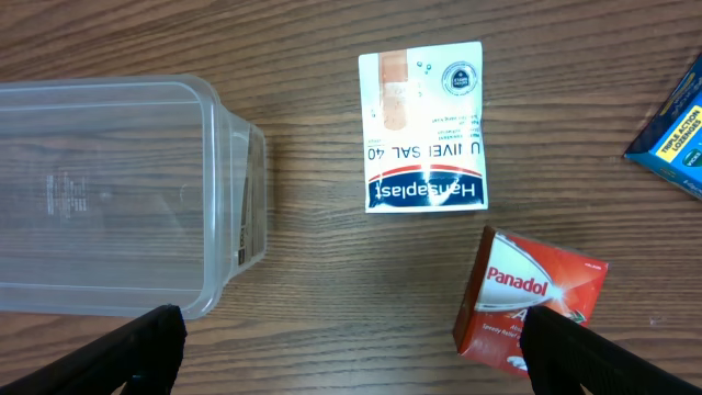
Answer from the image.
> In 3D, how far are the fingertips from the blue box at pixel (x=666, y=147)? Answer in metres. Answer in JSON.
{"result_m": 0.233}
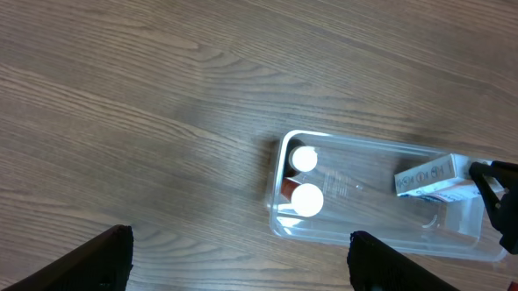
> In 3D, how far are the fingertips from the white round cap at pixel (x=307, y=200)? Answer in metres. Answer in JSON.
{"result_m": 0.216}
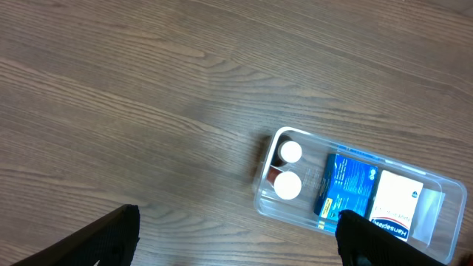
> In 3D, how far are the fingertips from the blue box at pixel (x=349, y=180)? Answer in metres. Answer in JSON.
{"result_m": 0.376}
